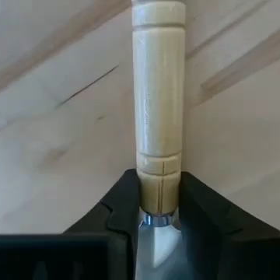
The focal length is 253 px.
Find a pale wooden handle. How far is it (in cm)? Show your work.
Pixel: (159, 86)
Opposite edges: (134, 113), (182, 113)
Size in pixels = 182 - 134 = 48 px
Actual size ≈ 1.4 cm
Depth = focal length * actual size / size in pixels = 253 * 1.4 / 48 = 7.4 cm
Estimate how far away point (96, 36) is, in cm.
6.9
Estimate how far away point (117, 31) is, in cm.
6.8
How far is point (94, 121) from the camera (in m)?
0.08
